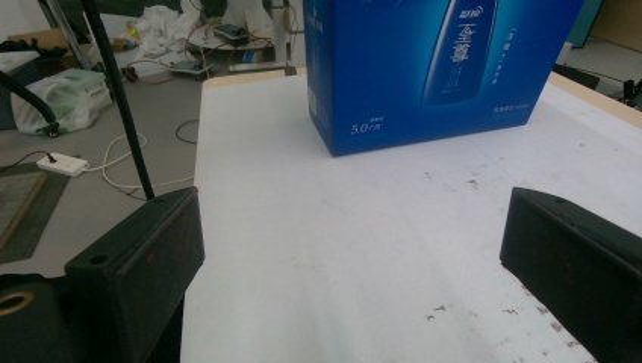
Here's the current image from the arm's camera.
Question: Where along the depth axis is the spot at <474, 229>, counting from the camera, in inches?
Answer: Roughly 11 in.

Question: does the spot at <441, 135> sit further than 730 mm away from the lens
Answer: Nope.

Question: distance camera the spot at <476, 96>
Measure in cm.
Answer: Roughly 35 cm.

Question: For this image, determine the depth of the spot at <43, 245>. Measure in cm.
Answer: Roughly 118 cm.

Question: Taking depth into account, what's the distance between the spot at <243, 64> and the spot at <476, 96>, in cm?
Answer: Roughly 219 cm.

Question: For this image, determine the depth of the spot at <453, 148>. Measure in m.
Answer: Roughly 0.36 m.

